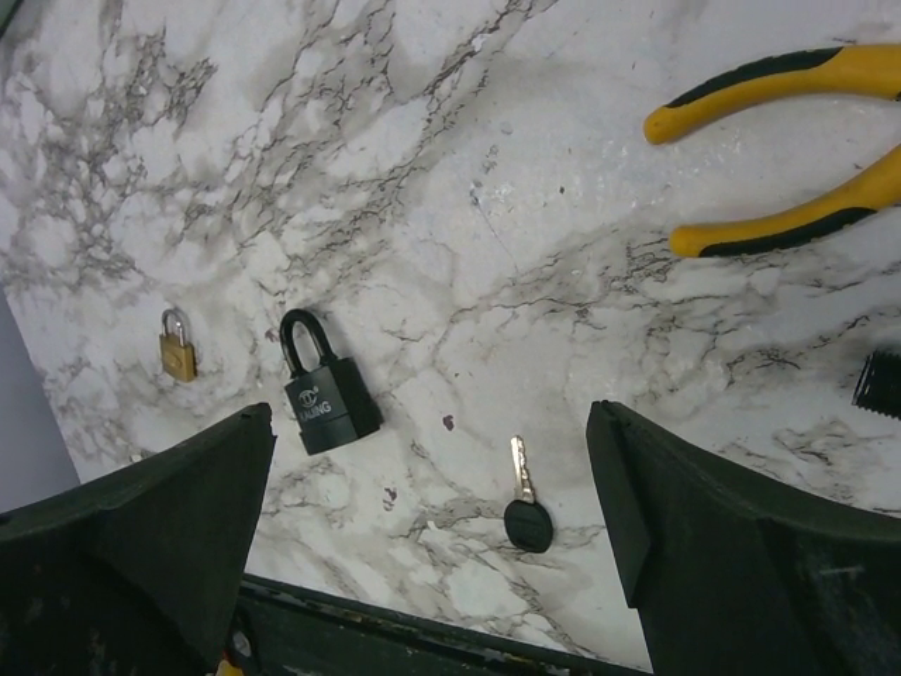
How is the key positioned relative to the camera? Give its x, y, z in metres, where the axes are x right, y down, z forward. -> [0.038, 0.093, 0.289]
